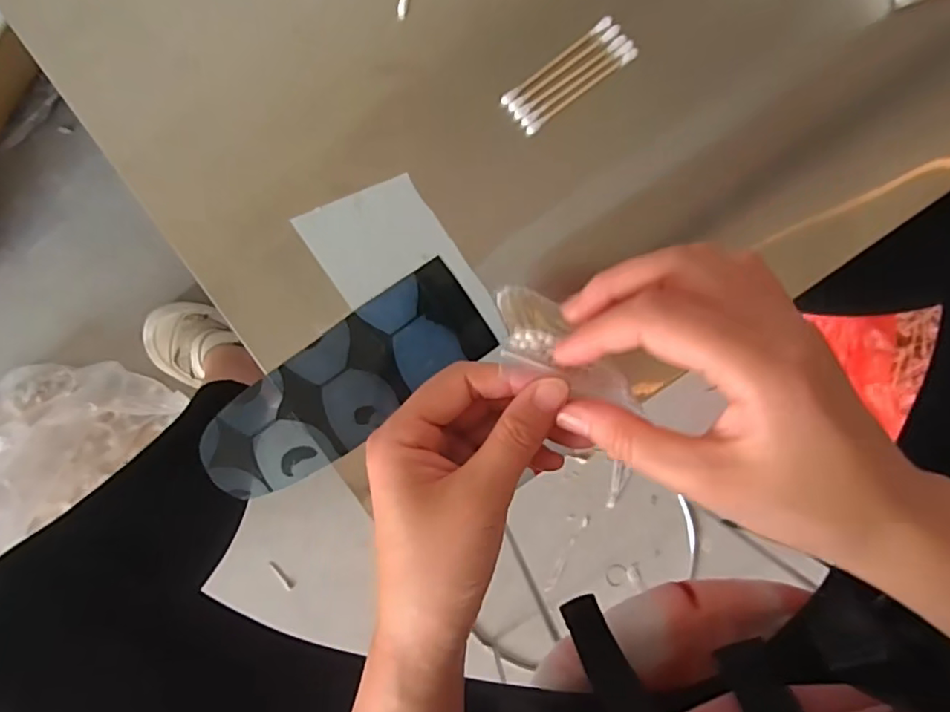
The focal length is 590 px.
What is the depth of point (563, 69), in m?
0.311
